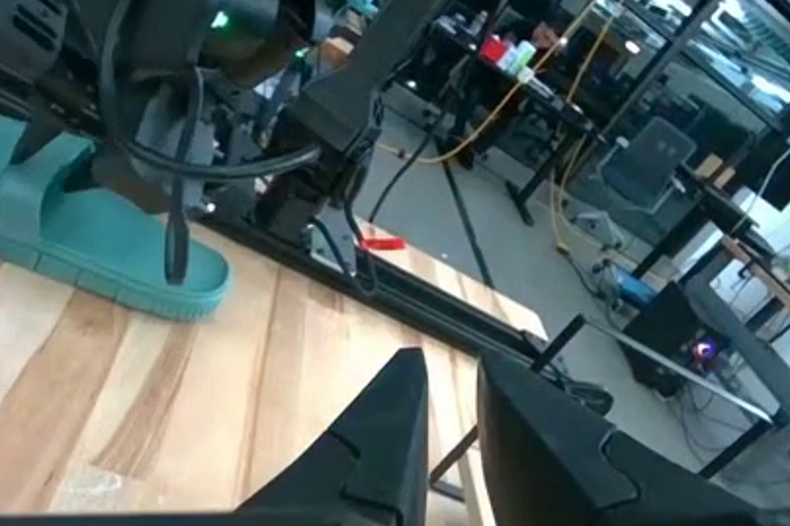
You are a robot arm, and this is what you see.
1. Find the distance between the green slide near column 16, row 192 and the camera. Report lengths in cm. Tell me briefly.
It's about 39.4 centimetres away.
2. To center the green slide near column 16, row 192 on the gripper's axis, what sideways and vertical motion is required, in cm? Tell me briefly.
Go 25.3 centimetres to the left and 4.1 centimetres down.
